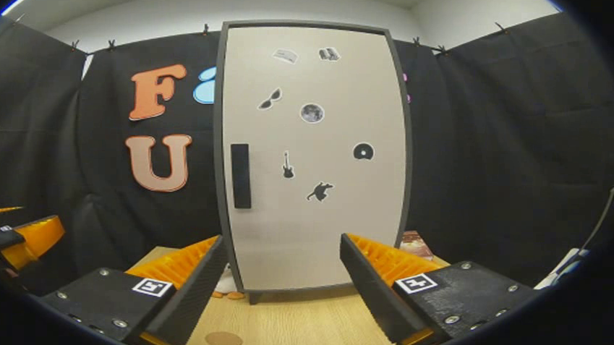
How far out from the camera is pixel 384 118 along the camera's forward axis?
16.05 inches

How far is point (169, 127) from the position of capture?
78.2 centimetres

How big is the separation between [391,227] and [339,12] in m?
1.435

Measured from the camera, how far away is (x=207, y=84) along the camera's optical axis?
799mm

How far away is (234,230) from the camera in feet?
1.338

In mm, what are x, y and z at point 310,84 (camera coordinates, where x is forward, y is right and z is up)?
(383, 11, 188)

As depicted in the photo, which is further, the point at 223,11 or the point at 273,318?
the point at 223,11

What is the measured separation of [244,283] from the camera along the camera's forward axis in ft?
1.442

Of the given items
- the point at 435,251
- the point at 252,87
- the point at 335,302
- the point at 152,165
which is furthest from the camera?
the point at 435,251

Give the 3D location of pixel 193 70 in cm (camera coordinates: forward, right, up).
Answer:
(77.4, -49.3, 51.8)

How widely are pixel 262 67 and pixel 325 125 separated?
0.175 m

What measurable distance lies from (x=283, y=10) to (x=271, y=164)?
1.253 m

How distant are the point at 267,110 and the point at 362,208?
11.27 inches

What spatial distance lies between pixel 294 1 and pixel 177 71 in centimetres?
94.0

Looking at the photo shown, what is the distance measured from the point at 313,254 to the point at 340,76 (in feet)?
1.371

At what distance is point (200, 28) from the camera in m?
0.802

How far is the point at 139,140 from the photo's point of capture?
0.743 m

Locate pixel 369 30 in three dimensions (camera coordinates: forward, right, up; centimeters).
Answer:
(37.0, 15.8, 35.5)

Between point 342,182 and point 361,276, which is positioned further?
point 342,182

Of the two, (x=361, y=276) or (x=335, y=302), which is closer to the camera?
(x=361, y=276)

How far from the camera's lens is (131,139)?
729mm

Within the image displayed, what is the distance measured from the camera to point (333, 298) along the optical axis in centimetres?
54.2

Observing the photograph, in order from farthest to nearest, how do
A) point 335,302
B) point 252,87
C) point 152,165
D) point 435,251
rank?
point 435,251 → point 152,165 → point 335,302 → point 252,87
